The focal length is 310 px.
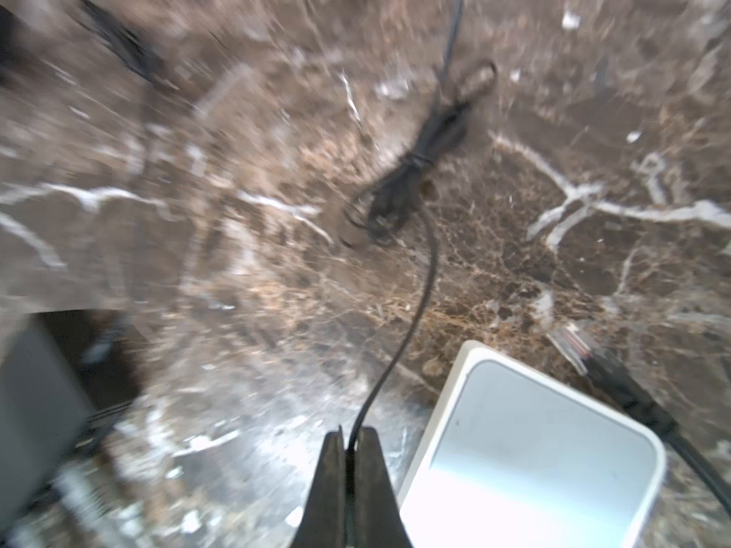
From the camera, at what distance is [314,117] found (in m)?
0.163

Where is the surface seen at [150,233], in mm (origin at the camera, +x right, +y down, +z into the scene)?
(-129, -23, 178)

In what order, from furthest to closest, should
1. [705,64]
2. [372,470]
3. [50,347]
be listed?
1. [50,347]
2. [705,64]
3. [372,470]

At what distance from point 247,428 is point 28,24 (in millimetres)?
308

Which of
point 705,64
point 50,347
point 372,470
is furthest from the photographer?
point 50,347

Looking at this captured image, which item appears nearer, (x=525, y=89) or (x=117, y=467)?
(x=525, y=89)

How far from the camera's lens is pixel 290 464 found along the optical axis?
0.502ft

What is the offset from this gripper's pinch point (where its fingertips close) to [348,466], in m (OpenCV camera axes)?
(0.000, -0.002, -0.012)

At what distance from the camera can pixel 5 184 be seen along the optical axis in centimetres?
20.4

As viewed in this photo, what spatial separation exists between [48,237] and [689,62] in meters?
0.354

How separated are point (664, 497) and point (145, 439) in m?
0.246

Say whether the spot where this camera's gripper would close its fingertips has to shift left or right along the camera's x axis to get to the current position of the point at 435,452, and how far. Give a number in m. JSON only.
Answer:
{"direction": "right", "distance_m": 0.032}

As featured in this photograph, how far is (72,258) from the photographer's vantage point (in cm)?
18.9

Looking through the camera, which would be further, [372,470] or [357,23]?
[357,23]

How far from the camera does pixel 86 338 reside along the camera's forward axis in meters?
0.168

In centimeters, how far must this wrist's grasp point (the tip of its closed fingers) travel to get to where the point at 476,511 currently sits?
6.1

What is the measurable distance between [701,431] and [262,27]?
0.272 meters

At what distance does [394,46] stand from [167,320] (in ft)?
0.611

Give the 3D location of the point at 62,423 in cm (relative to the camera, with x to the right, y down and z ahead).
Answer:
(-15.3, 7.0, 14.8)

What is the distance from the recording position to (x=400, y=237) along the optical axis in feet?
0.491

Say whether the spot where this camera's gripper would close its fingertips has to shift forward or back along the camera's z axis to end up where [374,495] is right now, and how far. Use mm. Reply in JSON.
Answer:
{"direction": "back", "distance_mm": 26}

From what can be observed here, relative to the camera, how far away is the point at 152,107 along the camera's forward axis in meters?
0.184

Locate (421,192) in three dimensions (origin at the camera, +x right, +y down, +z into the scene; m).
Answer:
(0.027, -0.037, 0.149)

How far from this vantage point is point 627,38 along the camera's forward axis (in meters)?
0.137

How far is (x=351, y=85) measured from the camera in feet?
0.525

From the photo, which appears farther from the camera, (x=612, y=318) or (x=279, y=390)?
(x=279, y=390)

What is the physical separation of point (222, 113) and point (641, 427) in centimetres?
23.3
